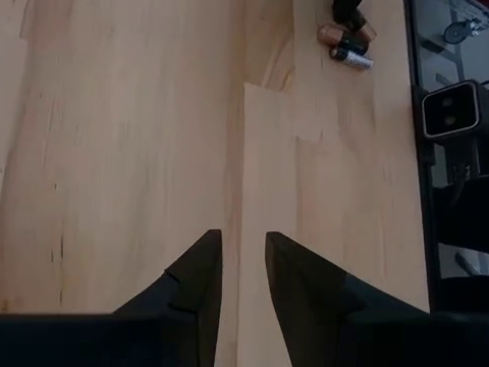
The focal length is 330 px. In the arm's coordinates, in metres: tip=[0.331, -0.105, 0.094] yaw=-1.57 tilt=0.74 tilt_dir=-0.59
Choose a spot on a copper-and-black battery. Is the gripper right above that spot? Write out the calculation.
Copper-and-black battery: at (333, 36)
Going straight down, the gripper lands at: (156, 255)
Offset right in the image ≈ 0.141 m
Offset up in the image ≈ 0.186 m
Image right, in the arm's axes = (cos(yaw), sin(yaw)) = (cos(-1.57), sin(-1.57)) = (0.001, -1.000)
Image up, in the arm's axes = (-sin(yaw), cos(yaw)) = (1.000, 0.001)
Move = offset right × image right + offset up × image up = 0.141 × (0.001, -1.000) + 0.186 × (1.000, 0.001) = (0.186, -0.141) m
Target = tip + move = (0.331, -0.105) + (0.186, -0.141) = (0.517, -0.246) m
Distance to move = √(0.186² + (-0.141)²) = 0.233 m
Lined up (within 0.02 m)? 0.233 ≥ 0.02, so no
